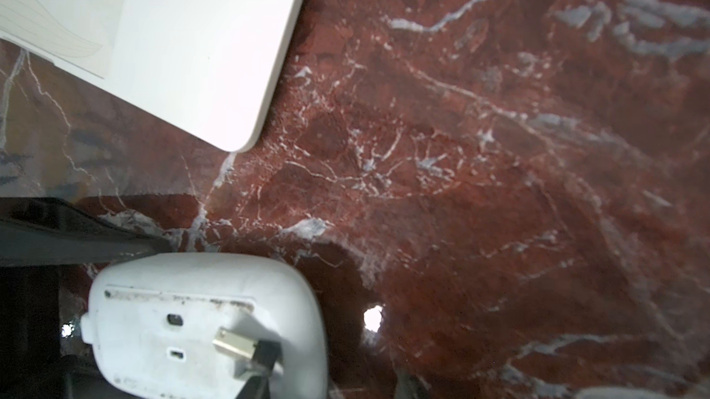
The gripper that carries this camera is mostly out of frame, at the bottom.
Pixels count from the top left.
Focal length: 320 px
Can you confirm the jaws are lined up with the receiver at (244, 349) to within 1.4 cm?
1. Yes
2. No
2.
